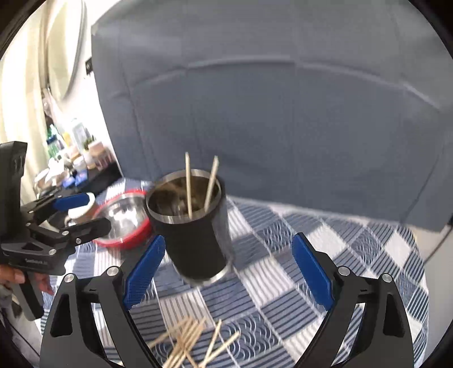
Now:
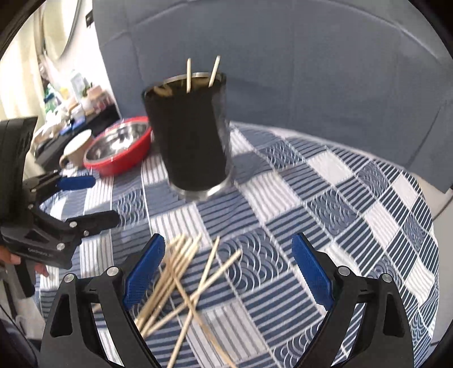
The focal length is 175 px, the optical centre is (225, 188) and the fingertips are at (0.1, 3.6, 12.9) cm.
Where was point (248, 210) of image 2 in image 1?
[245, 297]
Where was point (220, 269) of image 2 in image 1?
[222, 344]
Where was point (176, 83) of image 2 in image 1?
[176, 180]
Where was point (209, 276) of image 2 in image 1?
[213, 350]
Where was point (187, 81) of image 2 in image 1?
[187, 179]
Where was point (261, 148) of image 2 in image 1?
[259, 229]
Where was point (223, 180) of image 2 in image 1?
[224, 267]
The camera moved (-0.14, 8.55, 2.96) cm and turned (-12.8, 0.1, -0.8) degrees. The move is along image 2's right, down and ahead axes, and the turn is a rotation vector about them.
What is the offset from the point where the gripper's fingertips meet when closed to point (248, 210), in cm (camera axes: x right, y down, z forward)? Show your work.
In image 1: (245, 297)
Lens distortion: too large to triangulate
Estimated depth ~ 24.3 cm
Right of the camera = (x - centre x) * depth / focal length = (248 - 225) * 24.3 / 175 = 3.2 cm
Down from the camera = (y - centre y) * depth / focal length = (210 - 188) * 24.3 / 175 = 3.1 cm
From the fingertips = (right, down, depth) - fingertips = (3.2, 3.1, 24.3) - (0.1, 3.6, 12.9) = (3.1, -0.5, 11.4) cm
Between the fingers? no
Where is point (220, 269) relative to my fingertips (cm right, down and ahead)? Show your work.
In image 1: (222, 344)
Lens distortion: too large to triangulate
Estimated depth ~ 18.7 cm
Right of the camera ~ -0.7 cm
Down from the camera ~ 9.3 cm
From the fingertips = (right, down, depth) - fingertips = (-0.7, 9.3, 18.7) - (0.1, 3.6, 12.9) = (-0.8, 5.7, 5.8) cm
Between the fingers? no
